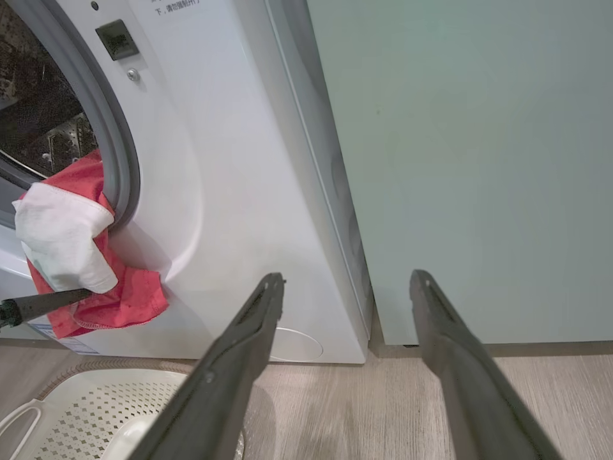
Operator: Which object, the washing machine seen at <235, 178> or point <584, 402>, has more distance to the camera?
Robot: point <584, 402>
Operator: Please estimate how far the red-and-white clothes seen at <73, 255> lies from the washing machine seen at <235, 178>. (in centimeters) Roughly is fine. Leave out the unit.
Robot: 19
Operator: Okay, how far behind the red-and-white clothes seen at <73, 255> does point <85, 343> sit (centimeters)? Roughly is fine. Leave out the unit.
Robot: 29
